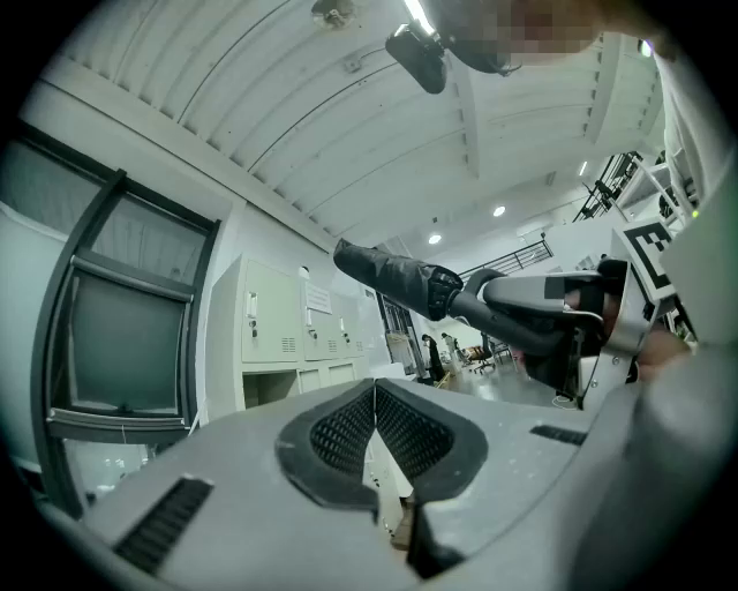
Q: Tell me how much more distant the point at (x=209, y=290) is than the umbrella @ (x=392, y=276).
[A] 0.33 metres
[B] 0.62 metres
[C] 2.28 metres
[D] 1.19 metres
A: B
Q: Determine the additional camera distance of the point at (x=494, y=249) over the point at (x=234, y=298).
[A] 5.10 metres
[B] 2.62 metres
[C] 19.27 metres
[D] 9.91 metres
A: A
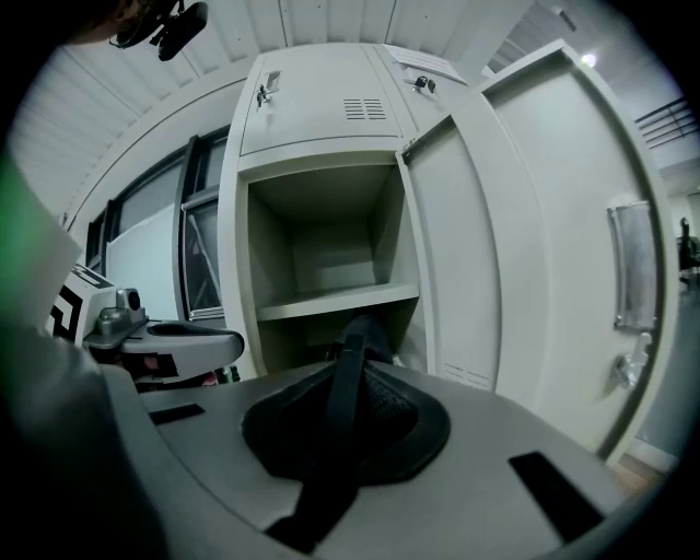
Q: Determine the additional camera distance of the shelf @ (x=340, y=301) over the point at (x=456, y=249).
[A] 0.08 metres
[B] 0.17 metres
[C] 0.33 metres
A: A
